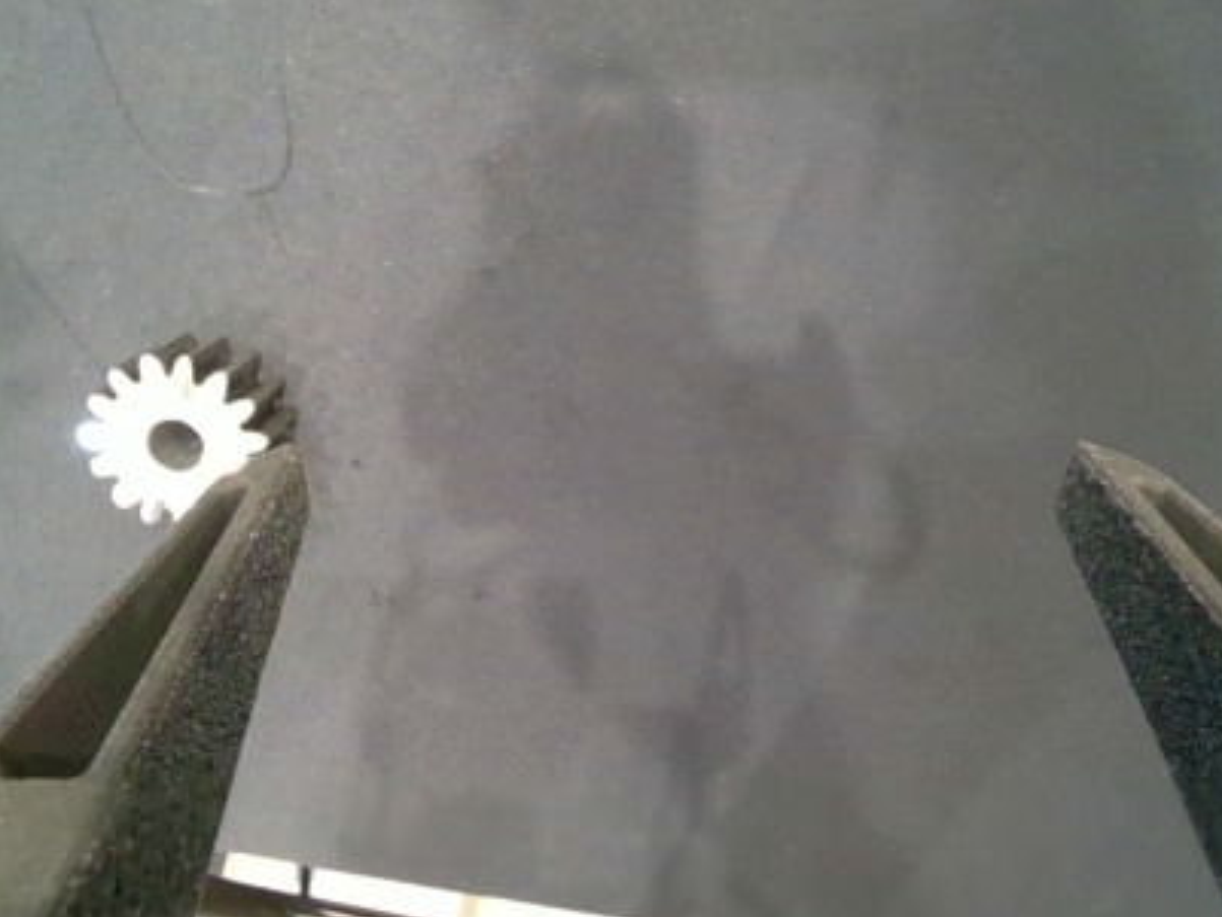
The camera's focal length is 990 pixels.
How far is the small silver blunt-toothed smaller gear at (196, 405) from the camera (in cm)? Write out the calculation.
True span ~ 5.4 cm
Edges: (100, 477), (257, 361)
Apparent span = sqrt((257 - 100)**2 + (477 - 361)**2) = 195 px
Depth = focal length * true span / apparent span = 990 * 5.4 / 195 = 27.4 cm
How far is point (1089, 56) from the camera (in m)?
0.264
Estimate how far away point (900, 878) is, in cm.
36.7
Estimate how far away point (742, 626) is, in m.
0.327
